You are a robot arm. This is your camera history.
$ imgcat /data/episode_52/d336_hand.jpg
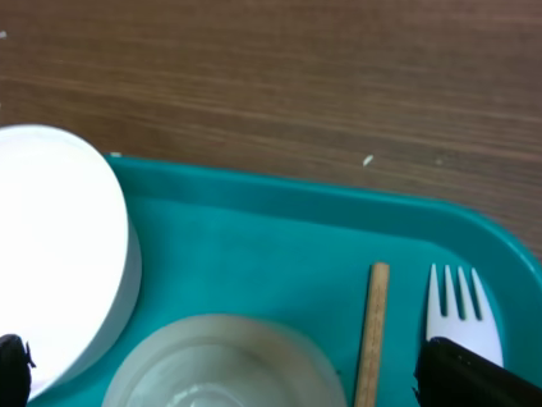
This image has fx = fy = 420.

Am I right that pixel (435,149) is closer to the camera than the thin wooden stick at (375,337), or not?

No

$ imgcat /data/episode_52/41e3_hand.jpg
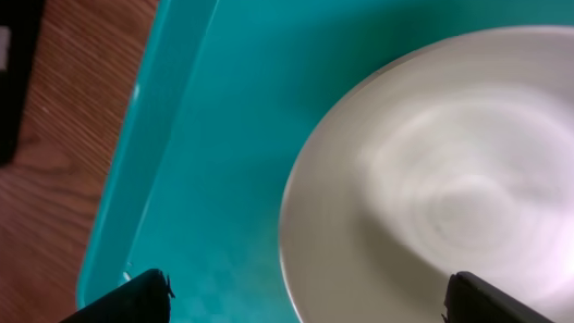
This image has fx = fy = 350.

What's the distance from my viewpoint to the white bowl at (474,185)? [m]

It's about 0.134 meters away.

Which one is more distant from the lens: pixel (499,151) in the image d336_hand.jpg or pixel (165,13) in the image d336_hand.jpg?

My answer is pixel (165,13) in the image d336_hand.jpg.

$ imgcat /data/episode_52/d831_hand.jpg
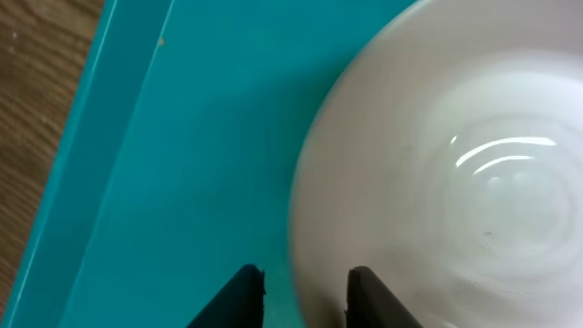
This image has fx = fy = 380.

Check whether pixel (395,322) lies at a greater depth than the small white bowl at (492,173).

No

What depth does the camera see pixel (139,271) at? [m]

I'd say 0.158 meters.

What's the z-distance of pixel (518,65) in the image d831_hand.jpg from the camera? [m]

About 0.109 meters from the camera.

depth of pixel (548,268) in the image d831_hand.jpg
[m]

Roughly 0.120 meters from the viewpoint.

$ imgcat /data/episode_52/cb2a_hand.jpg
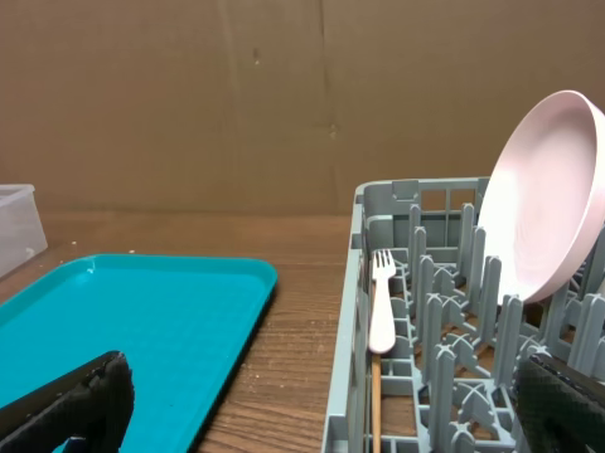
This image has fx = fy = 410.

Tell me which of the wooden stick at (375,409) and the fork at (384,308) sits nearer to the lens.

The wooden stick is the nearer one.

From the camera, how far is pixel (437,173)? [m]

Roughly 0.576 meters.

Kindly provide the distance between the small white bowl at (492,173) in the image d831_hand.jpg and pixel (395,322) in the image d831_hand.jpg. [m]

Best guess: 0.077 meters.

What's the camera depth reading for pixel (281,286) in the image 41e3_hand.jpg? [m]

About 0.174 meters from the camera.

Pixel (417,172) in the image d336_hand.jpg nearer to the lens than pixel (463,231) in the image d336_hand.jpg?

No

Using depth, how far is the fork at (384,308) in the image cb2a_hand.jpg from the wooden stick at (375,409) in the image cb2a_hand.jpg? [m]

About 0.101 meters, straight-line.

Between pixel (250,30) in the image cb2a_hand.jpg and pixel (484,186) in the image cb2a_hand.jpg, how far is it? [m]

Roughly 0.378 meters.

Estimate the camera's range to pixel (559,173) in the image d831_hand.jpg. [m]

Roughly 0.116 meters from the viewpoint.

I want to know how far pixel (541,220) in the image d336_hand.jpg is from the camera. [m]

Approximately 0.197 meters.

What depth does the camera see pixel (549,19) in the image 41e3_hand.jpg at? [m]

0.113 meters, roughly.

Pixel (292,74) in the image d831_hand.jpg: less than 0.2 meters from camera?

Yes

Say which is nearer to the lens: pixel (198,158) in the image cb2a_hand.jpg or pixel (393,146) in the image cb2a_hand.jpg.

Pixel (393,146) in the image cb2a_hand.jpg is nearer.

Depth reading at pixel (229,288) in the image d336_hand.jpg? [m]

0.191 meters from the camera.

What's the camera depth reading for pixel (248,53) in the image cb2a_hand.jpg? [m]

Around 0.581 meters.

